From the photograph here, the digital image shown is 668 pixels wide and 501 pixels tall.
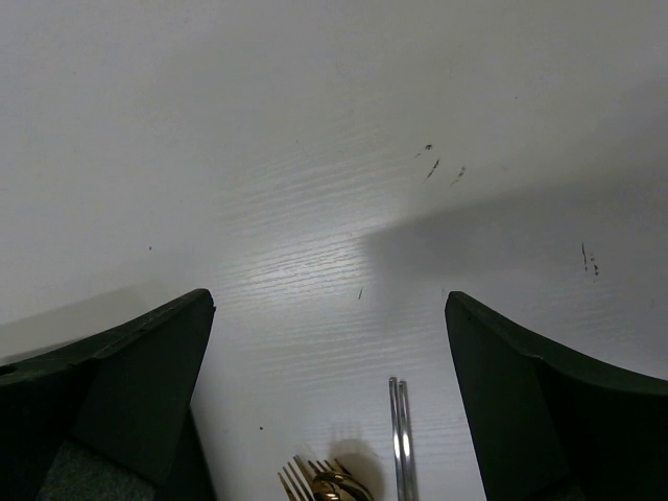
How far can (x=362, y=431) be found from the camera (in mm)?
245

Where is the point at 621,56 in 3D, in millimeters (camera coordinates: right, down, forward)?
(127, -87, 185)

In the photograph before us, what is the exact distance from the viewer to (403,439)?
0.778 ft

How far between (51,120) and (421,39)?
0.28 metres

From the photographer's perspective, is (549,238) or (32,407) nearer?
(32,407)

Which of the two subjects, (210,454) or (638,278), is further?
(210,454)

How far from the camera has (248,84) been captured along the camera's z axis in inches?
9.80

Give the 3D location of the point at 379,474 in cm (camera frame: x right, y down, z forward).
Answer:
(2.2, 13.6, 24.4)

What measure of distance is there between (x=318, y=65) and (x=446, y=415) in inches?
8.30

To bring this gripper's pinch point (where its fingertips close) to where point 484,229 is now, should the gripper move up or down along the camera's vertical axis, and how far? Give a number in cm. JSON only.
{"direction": "up", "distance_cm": 2.9}

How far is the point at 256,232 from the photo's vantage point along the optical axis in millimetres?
257

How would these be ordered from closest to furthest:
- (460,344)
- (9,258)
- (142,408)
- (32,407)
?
1. (32,407)
2. (142,408)
3. (460,344)
4. (9,258)

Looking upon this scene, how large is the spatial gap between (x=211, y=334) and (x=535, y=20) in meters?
0.26

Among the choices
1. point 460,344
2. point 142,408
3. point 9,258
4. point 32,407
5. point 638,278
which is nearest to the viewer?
point 32,407

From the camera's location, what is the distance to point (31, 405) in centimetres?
6.4

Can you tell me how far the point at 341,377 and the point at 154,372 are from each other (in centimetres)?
15.6

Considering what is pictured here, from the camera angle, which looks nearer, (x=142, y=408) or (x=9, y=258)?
(x=142, y=408)

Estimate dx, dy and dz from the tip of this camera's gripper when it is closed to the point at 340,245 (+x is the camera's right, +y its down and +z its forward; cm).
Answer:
(0.4, -2.0, 9.0)

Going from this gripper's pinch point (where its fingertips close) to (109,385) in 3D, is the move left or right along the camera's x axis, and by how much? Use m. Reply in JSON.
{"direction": "left", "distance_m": 0.043}

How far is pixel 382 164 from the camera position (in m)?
0.23

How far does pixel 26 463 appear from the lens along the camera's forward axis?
0.214 ft

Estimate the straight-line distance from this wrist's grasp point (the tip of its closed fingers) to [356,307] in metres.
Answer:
0.09

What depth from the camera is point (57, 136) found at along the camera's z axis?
30.6cm

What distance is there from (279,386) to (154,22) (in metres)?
0.25

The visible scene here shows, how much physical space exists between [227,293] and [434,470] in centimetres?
16.5

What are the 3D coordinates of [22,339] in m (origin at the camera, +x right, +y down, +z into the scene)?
(-0.270, 0.078, 0.341)

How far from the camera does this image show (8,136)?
0.32m
